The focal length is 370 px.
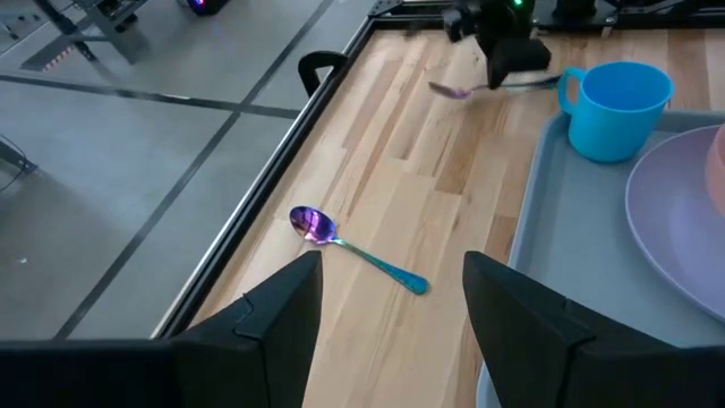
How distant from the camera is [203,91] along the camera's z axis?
2.421 metres

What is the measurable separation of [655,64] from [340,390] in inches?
24.52

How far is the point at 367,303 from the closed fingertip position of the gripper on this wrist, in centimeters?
32.7

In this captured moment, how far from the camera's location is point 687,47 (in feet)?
1.761

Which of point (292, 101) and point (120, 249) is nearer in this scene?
point (120, 249)

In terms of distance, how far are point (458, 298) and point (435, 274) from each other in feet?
0.123

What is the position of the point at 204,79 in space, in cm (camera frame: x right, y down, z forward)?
(-110.2, -87.2, 250.4)

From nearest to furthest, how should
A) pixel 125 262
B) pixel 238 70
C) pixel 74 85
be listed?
1. pixel 125 262
2. pixel 238 70
3. pixel 74 85

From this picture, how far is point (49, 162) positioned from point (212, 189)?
138.1 centimetres

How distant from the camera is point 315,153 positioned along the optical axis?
58.8 cm

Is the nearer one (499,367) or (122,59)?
(499,367)

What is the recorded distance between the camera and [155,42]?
3015mm

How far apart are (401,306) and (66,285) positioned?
6.459 feet

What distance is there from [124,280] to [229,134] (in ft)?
3.035

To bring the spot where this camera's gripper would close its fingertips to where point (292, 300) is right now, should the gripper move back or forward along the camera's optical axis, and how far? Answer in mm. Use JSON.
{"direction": "back", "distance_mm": 36}

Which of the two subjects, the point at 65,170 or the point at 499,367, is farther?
the point at 65,170

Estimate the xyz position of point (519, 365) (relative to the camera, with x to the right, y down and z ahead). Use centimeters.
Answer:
(3.2, 3.3, 7.6)

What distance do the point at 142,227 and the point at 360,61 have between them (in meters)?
1.610

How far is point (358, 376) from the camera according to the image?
0.378 m

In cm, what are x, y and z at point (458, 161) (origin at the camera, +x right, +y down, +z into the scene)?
(13.0, -6.3, 51.2)

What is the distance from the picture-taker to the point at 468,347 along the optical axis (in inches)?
14.56

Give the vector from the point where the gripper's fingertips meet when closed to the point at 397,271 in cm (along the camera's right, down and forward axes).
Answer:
(2.8, 5.7, 32.5)

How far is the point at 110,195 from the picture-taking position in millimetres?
2019

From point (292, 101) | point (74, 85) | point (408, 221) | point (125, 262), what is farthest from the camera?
point (74, 85)

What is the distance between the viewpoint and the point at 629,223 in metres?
0.368

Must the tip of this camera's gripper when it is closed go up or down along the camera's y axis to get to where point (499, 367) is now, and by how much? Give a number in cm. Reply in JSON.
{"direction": "down", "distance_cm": 1.8}

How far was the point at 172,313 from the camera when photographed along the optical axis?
0.460 metres
